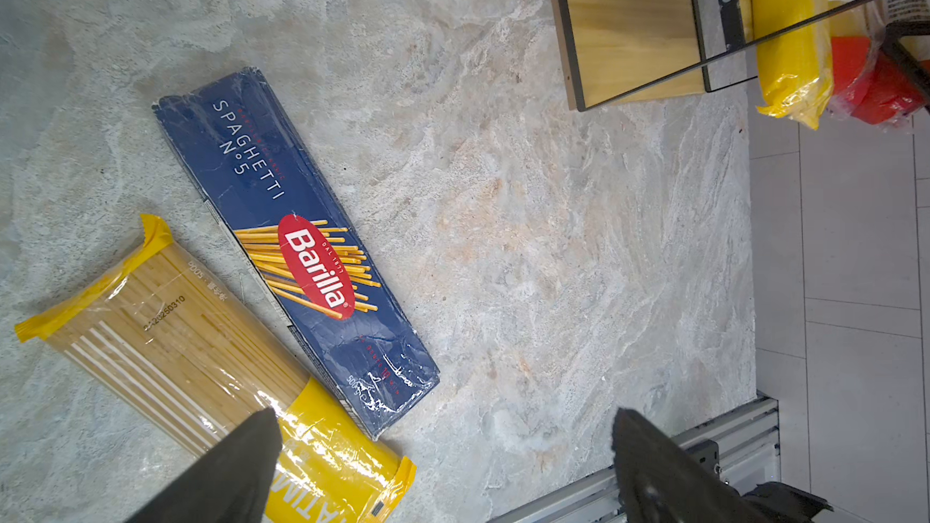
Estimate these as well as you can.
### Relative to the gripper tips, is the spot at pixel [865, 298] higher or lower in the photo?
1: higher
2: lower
1

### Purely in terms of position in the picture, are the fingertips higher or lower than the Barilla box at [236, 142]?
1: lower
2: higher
1

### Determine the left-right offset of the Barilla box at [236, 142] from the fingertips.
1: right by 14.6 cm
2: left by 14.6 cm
2

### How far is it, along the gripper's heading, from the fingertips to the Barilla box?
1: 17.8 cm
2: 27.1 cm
1

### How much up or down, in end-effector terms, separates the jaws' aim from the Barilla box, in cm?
Up by 1.9 cm

